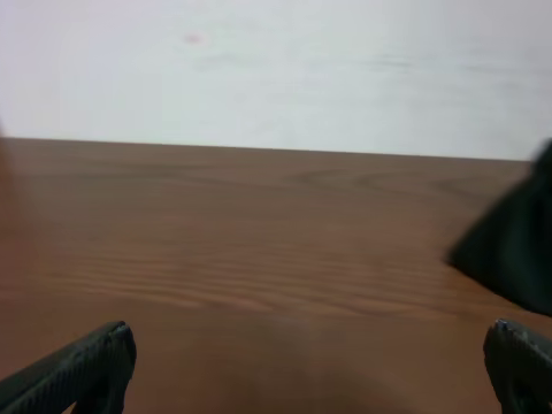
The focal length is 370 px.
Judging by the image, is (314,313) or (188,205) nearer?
(314,313)

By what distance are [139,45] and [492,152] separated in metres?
0.556

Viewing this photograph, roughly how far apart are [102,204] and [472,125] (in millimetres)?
529

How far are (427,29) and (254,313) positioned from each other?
0.432 metres

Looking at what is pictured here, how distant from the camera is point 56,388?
0.071 metres

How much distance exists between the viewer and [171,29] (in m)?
0.531

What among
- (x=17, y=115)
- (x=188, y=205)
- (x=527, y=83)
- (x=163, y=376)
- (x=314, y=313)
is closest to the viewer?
(x=163, y=376)

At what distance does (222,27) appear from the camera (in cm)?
51.9

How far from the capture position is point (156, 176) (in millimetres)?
537

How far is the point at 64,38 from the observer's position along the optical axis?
55.7 centimetres

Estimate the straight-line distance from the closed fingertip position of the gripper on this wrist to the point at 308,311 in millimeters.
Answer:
231

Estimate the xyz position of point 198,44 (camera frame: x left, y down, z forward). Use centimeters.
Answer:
(10.7, -22.8, 53.6)

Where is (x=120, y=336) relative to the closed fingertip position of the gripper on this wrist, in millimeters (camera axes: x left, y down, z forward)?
(46, -3, -2)

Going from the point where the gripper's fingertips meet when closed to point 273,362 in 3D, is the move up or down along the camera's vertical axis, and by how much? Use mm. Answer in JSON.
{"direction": "down", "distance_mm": 81}

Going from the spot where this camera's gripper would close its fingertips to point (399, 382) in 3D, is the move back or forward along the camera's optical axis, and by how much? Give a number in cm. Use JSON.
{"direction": "forward", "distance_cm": 16.2}

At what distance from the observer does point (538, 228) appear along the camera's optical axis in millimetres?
284

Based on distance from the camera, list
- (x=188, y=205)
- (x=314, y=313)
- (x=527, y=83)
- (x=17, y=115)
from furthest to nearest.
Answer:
(x=17, y=115)
(x=527, y=83)
(x=188, y=205)
(x=314, y=313)

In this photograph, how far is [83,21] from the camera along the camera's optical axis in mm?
541

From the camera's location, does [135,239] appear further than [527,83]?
No

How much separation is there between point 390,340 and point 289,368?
0.272ft

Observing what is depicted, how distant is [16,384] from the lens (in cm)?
6.6

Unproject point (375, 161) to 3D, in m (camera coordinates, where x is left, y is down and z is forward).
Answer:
(-0.156, -0.071, 0.570)

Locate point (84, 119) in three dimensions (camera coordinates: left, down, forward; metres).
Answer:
(0.301, -0.139, 0.621)

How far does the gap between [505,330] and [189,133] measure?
1.904ft

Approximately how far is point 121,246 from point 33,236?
0.101m

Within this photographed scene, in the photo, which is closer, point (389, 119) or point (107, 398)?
point (107, 398)

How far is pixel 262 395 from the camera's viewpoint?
25.5cm
